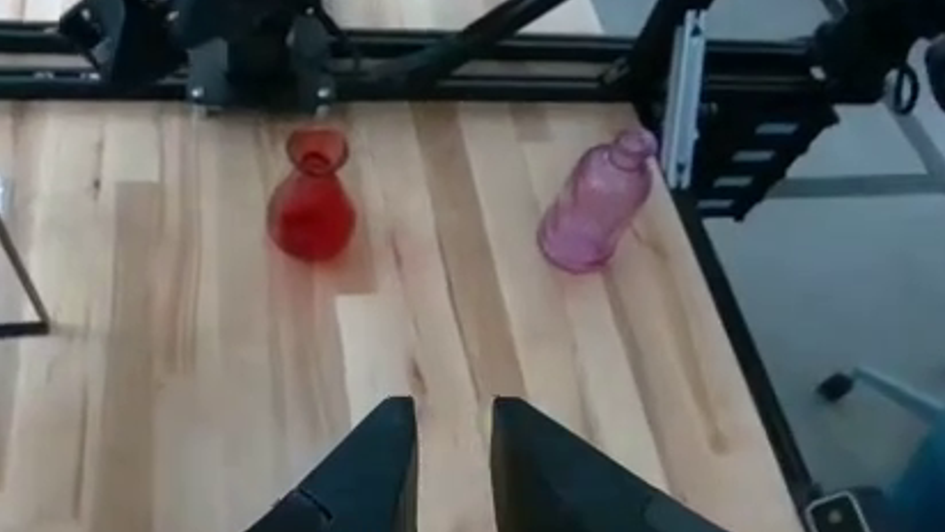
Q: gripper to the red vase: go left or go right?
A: left
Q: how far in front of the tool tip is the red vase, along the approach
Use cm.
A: 43.8
